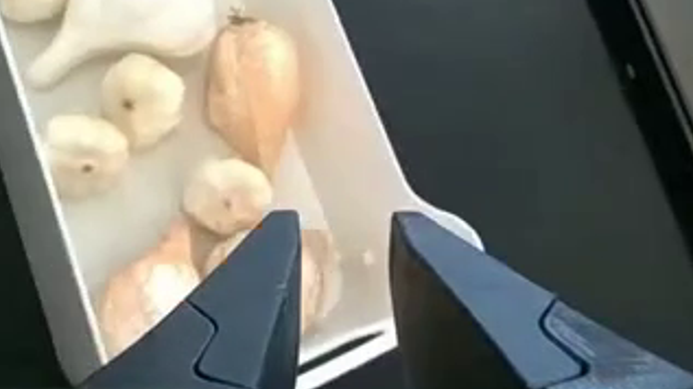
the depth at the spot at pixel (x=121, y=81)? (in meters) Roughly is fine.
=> Approx. 0.25 m
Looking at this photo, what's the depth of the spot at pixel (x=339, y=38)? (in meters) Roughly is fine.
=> Approx. 0.28 m
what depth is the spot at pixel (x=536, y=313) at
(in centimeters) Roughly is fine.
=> Approx. 7 cm
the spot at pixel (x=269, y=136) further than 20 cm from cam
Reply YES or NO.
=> YES
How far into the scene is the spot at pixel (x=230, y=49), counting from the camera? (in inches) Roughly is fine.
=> Approx. 11 in
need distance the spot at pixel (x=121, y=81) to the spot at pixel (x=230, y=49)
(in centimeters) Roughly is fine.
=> Approx. 5 cm
